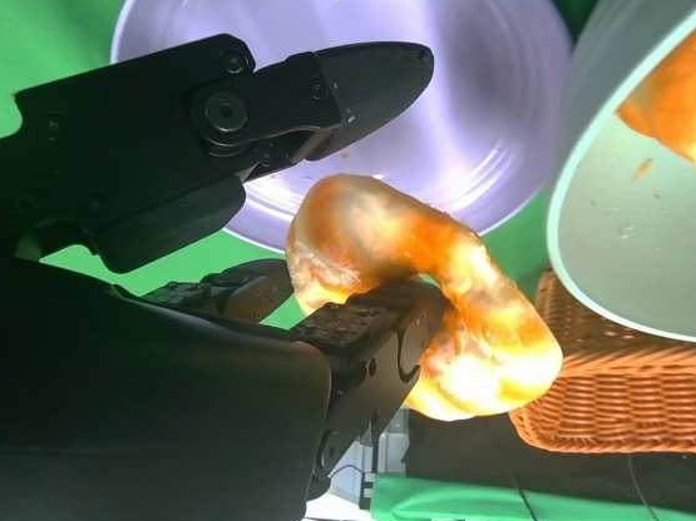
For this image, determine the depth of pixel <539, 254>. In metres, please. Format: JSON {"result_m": 0.307}
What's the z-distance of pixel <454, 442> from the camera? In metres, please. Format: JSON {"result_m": 0.873}
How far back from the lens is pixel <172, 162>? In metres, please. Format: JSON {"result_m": 0.073}
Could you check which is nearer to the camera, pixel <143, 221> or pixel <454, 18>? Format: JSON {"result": "pixel <143, 221>"}
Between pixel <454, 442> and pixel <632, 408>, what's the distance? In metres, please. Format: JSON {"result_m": 0.538}
